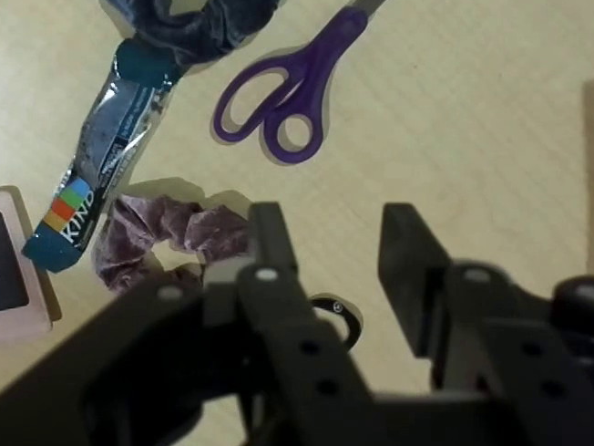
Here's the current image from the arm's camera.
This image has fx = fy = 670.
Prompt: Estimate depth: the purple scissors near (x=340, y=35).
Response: I'd say 398 millimetres.

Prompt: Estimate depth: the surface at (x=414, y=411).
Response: I'd say 99 millimetres.

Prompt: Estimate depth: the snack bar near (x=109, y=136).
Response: I'd say 404 millimetres.

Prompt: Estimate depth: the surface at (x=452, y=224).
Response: I'd say 486 millimetres.

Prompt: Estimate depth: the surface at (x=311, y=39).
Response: I'd say 410 millimetres.

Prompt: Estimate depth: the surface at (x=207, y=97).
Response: I'd say 417 millimetres.

